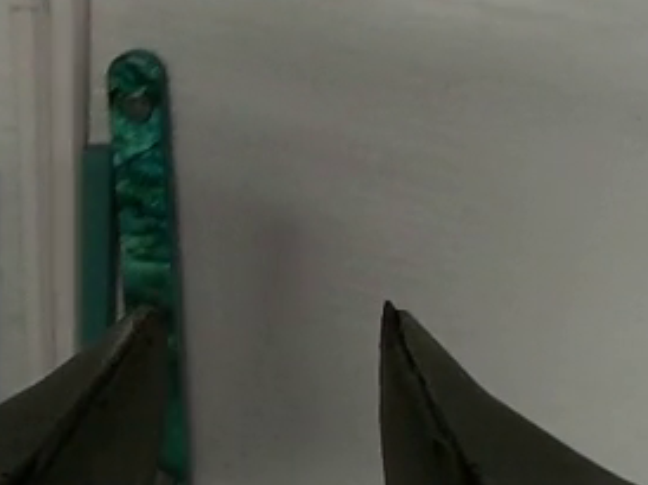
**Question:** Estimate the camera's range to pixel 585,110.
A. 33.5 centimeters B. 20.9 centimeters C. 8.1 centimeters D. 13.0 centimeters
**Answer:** B.

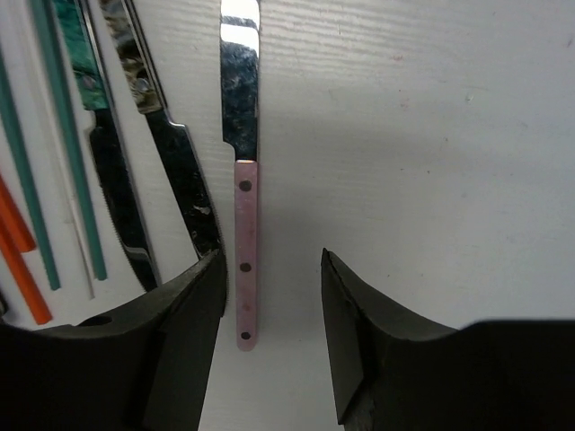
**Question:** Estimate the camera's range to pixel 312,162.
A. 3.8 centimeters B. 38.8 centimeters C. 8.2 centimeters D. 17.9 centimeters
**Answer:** D.

